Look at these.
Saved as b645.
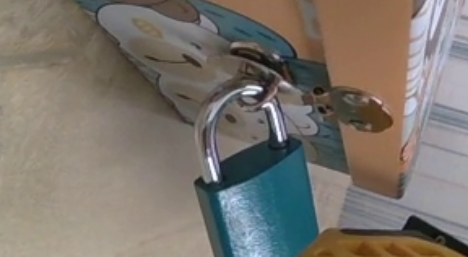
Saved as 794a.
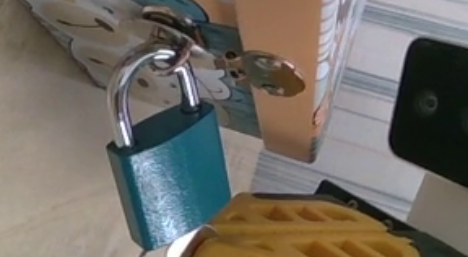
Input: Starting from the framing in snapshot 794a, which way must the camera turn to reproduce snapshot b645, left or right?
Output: left
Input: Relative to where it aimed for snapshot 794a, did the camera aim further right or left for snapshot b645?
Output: left
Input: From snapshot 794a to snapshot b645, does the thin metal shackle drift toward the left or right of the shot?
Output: right
